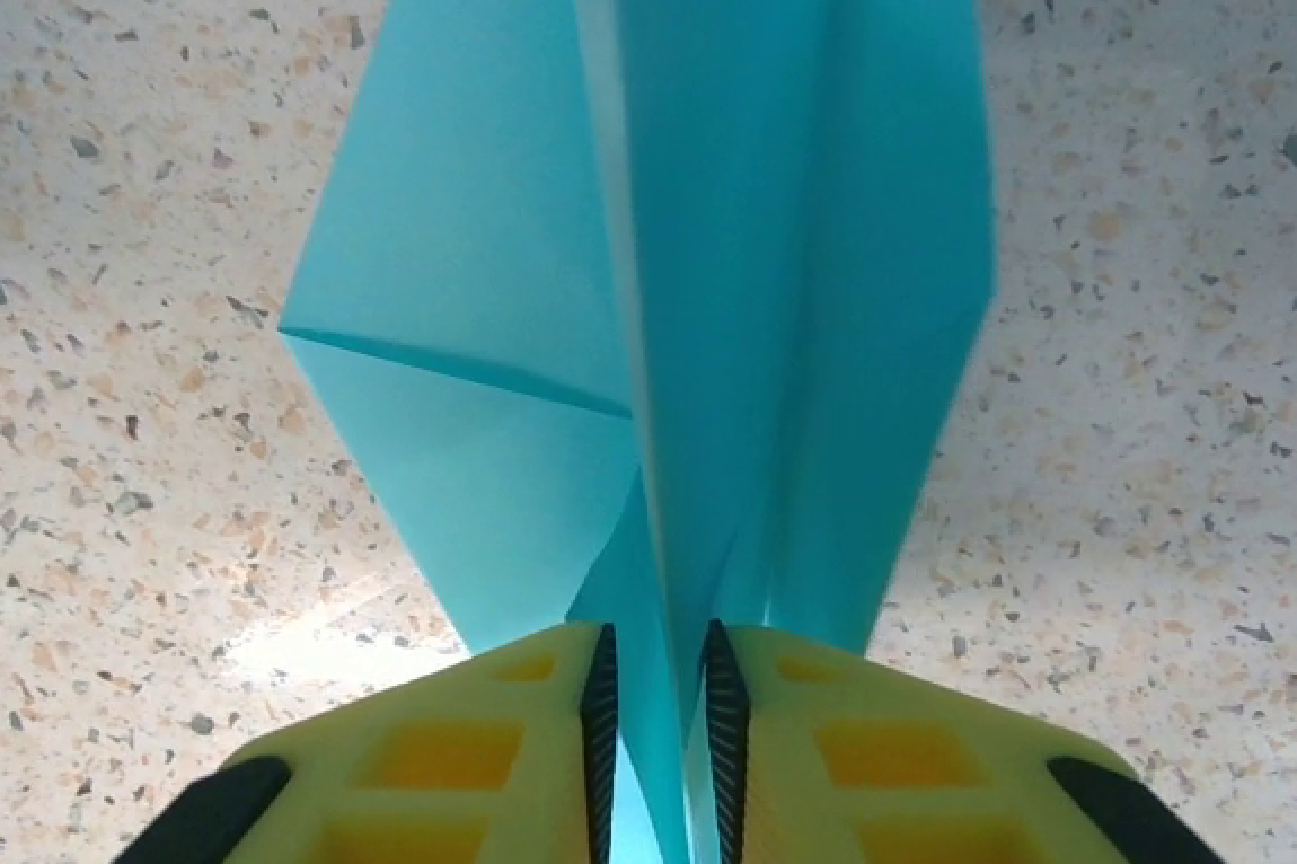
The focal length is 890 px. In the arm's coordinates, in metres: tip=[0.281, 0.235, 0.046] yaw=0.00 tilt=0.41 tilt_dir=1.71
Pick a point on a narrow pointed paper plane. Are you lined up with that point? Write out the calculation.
Narrow pointed paper plane: pixel (693, 197)
Going straight down, the gripper lands at: (670, 619)
Error right in the image ≈ 0.003 m
Error up in the image ≈ 0.052 m
Image right, in the arm's axes = (cos(yaw), sin(yaw)) = (cos(0.00), sin(0.00)) = (1.000, 0.000)
Image up, in the arm's axes = (-sin(yaw), cos(yaw)) = (0.000, 1.000)
Move = error right × image right + error up × image up = 0.003 × (1.000, 0.000) + 0.052 × (0.000, 1.000) = (0.003, 0.052) m
Target = tip + move = (0.281, 0.235) + (0.003, 0.052) = (0.284, 0.287) m
Length of the move = √(0.003² + 0.052²) = 0.052 m
Lined up (within 0.02 m)? 0.052 ≥ 0.02, so no
